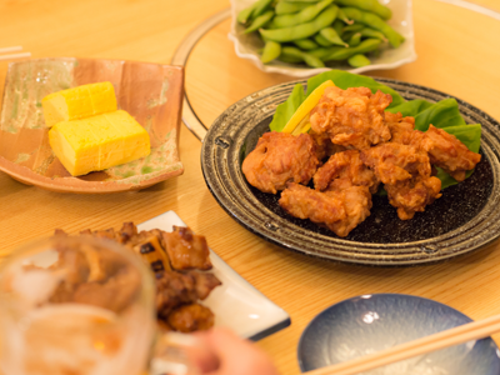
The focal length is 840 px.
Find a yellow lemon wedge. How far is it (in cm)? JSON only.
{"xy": [305, 110], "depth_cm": 59.7}
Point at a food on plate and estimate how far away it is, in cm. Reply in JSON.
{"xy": [360, 151], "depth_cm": 57.4}
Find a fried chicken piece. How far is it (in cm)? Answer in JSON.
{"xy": [329, 205], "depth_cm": 53.3}
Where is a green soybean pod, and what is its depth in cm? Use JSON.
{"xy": [303, 28], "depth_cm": 71.9}
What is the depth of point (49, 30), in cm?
77.8
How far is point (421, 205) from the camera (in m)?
0.558
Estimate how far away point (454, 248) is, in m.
0.513
